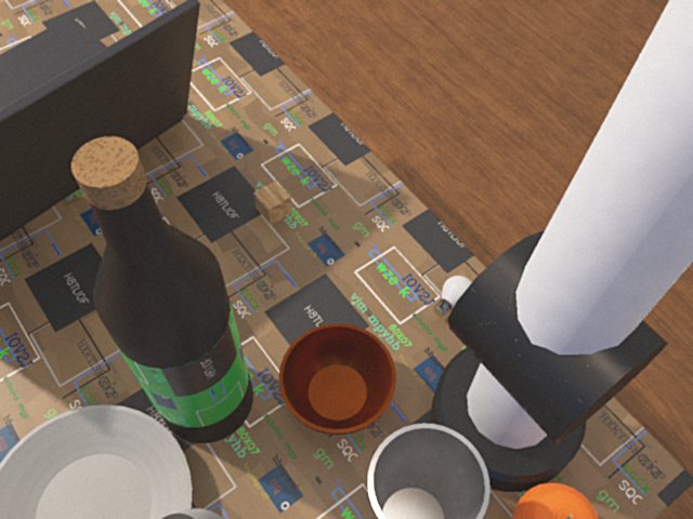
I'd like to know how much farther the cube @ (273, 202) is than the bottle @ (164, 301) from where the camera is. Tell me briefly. My estimate is 10.5 inches.
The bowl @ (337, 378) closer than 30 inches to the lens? Yes
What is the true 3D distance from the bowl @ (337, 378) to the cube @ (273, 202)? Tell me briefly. Estimated: 6.9 inches.
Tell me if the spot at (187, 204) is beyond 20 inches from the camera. Yes
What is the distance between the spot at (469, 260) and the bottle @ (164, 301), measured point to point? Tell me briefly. They're about 13.4 inches apart.
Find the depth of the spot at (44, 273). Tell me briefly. I'd estimate 25.3 inches.
